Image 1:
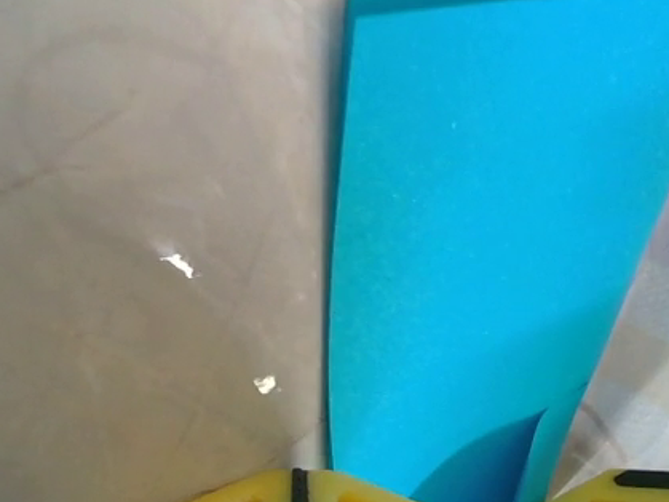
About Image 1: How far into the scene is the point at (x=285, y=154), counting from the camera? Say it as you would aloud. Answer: Seven centimetres
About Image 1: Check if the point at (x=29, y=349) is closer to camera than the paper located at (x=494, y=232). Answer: Yep
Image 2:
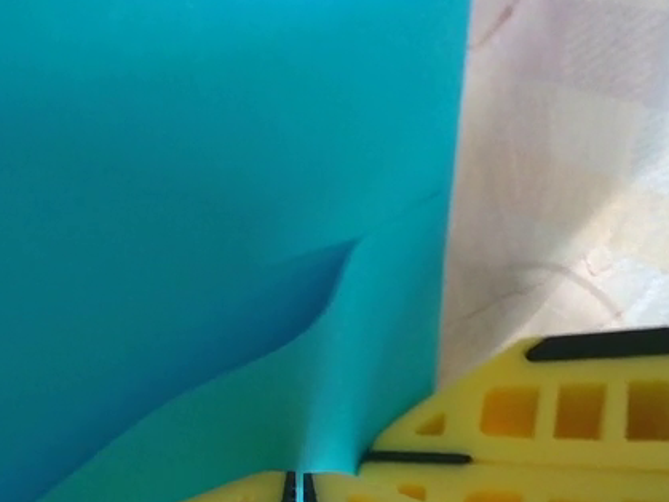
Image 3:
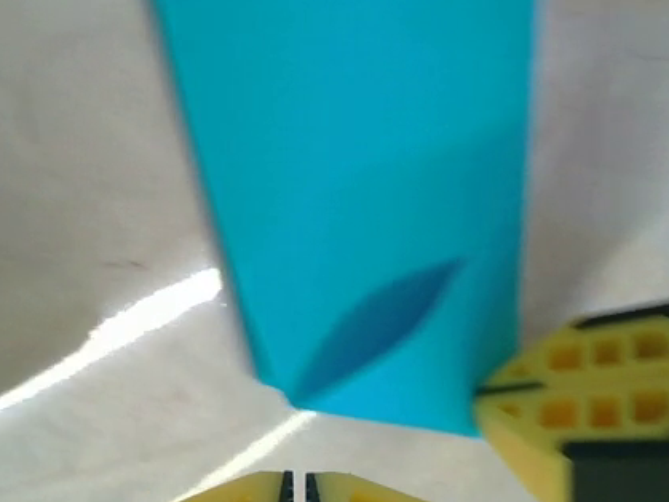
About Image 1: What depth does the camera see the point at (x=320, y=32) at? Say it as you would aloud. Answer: Six centimetres
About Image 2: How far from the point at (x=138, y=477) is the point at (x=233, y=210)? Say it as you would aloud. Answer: Three centimetres
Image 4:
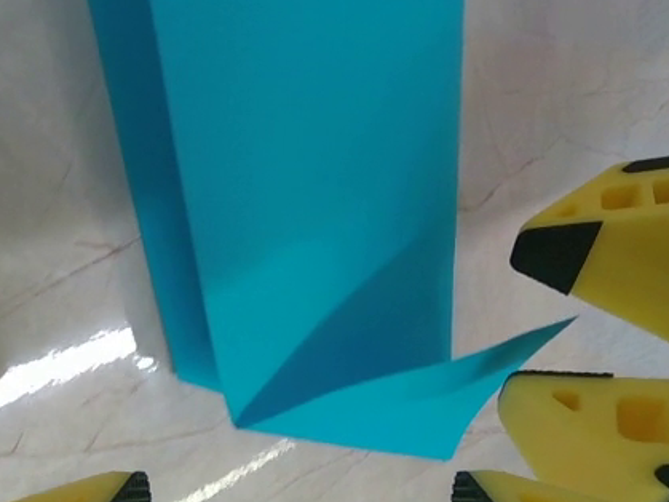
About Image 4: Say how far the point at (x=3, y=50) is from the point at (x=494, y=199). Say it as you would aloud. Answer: Fifteen centimetres
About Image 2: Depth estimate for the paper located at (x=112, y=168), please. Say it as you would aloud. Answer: Six centimetres
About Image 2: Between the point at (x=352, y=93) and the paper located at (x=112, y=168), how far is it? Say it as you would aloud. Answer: Three centimetres
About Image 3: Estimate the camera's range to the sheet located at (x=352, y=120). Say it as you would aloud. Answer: Thirteen centimetres
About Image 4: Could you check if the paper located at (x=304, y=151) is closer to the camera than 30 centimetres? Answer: Yep
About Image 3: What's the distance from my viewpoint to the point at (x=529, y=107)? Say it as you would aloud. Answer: Seventeen centimetres
